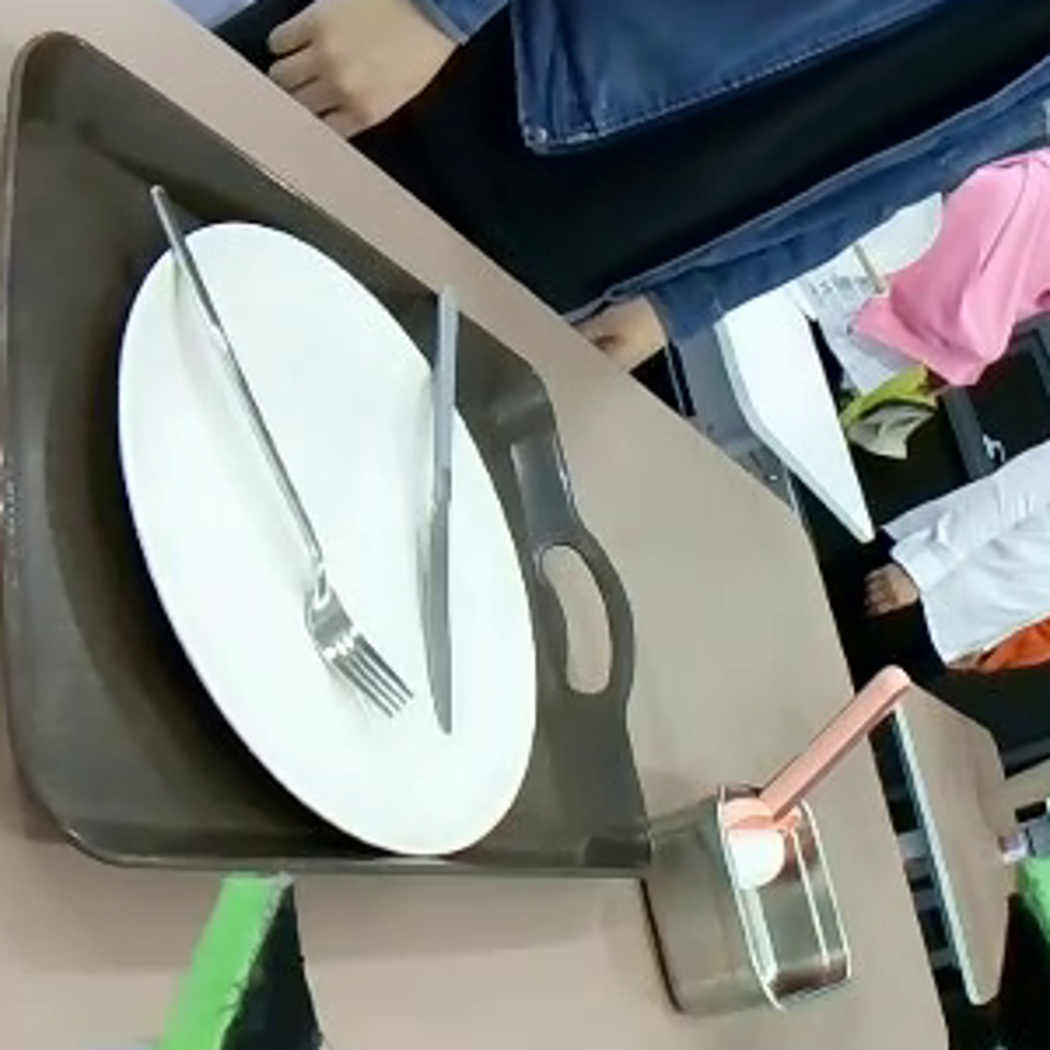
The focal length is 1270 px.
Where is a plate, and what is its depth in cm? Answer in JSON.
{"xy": [274, 561], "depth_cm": 43.6}
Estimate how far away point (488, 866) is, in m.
0.493
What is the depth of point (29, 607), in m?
0.330
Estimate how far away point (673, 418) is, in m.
1.027
